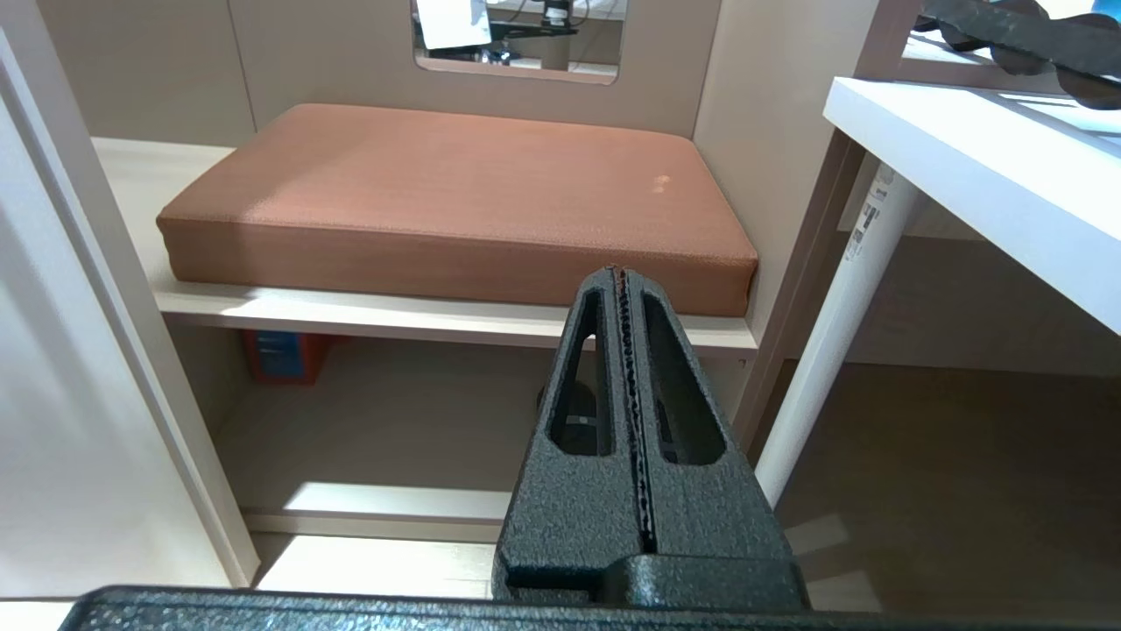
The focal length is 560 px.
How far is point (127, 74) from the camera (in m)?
0.902
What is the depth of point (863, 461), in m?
1.042
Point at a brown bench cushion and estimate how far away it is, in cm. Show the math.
Location: (375, 200)
Endpoints: (187, 188), (738, 223)
Size in the image = √((738 - 187)² + (223 - 188)²) = 552 px
Real size ≈ 65.2 cm
Distance = focal length × real size / size in the image = 560 × 65.2 / 552 = 66.1 cm
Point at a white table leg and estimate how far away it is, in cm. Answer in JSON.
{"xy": [893, 194], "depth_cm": 45.2}
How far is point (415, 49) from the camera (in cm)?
89.7
